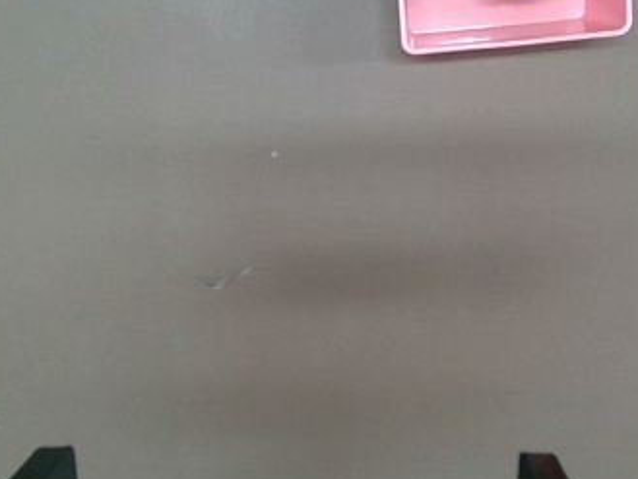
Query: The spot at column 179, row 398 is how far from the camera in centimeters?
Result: about 61.8cm
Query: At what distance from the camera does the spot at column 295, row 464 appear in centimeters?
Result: about 63.3cm
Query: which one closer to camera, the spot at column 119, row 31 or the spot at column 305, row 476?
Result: the spot at column 119, row 31
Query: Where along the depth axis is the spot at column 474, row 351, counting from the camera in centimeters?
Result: about 59.5cm
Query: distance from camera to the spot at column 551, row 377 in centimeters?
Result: about 59.9cm
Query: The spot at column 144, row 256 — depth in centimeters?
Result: about 58.3cm
